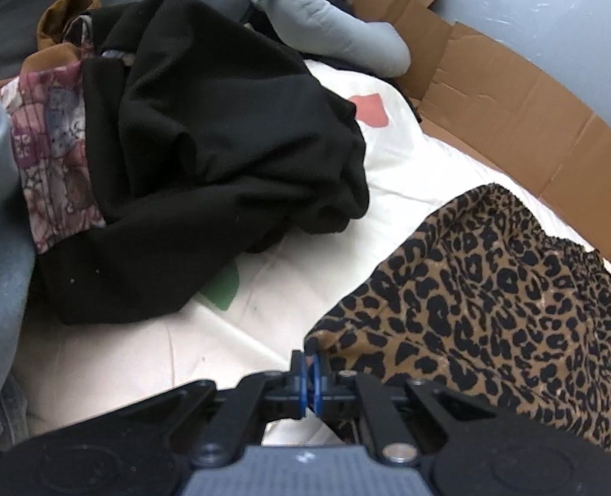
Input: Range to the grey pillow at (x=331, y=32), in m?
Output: Around 0.353 m.
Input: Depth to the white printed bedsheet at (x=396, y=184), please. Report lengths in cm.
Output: 33.1 cm or so.
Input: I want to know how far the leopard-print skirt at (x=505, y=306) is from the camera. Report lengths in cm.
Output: I'd say 24.3 cm.
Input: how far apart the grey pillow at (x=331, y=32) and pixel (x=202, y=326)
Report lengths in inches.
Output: Straight line: 15.2 in.
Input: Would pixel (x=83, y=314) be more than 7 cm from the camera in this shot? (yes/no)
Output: yes
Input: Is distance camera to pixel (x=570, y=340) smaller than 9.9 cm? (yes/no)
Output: no
